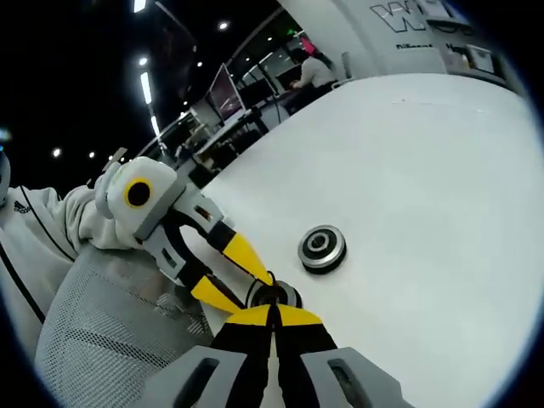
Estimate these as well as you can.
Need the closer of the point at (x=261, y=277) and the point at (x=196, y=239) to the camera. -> The point at (x=261, y=277).
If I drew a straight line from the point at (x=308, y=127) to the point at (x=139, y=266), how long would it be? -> ~51.5 cm.
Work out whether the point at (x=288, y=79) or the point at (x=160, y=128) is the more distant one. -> The point at (x=160, y=128).
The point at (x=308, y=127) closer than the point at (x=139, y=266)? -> No.
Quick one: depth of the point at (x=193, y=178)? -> ~358.2 cm.
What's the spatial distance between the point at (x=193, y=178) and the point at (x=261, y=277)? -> ~396.6 cm.
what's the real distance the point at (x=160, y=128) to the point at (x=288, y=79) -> ~371.6 cm.
